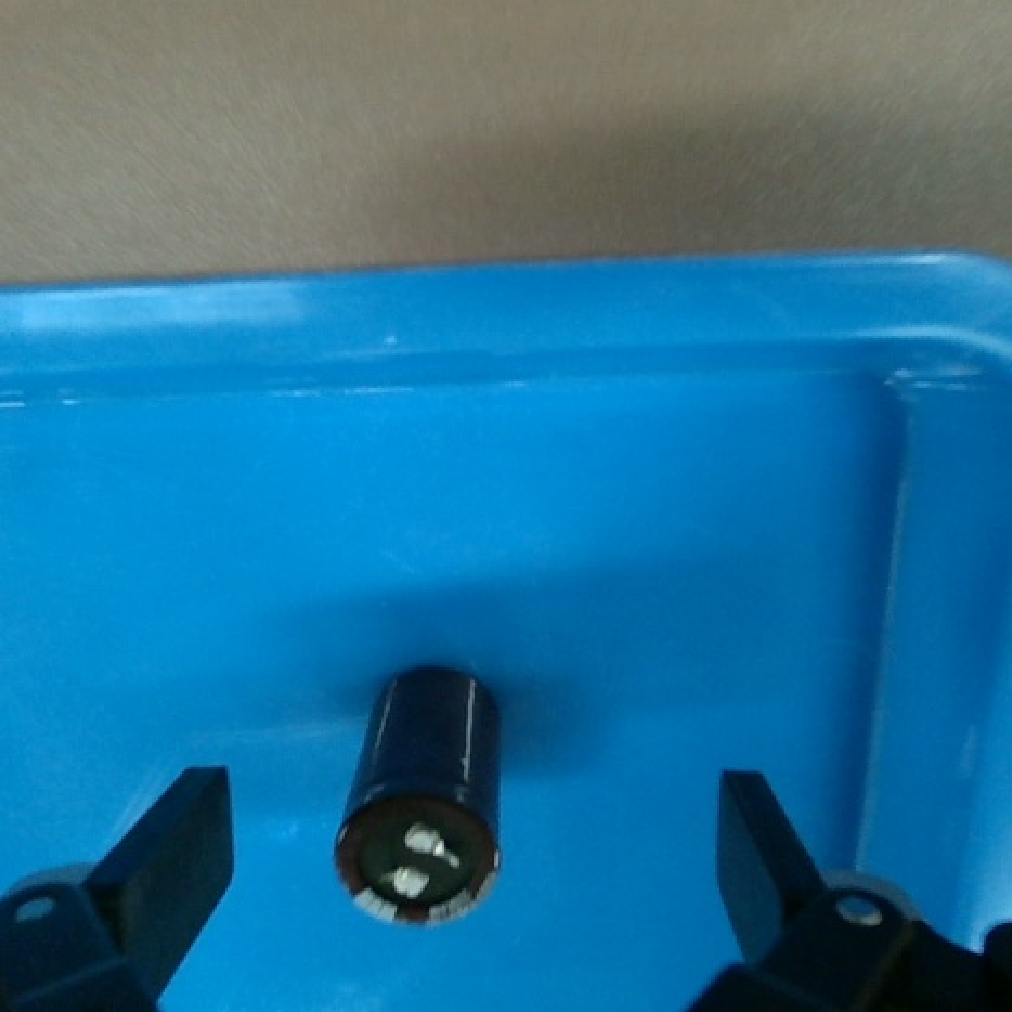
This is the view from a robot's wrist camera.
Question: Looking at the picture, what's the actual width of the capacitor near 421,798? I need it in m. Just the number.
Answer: 0.027

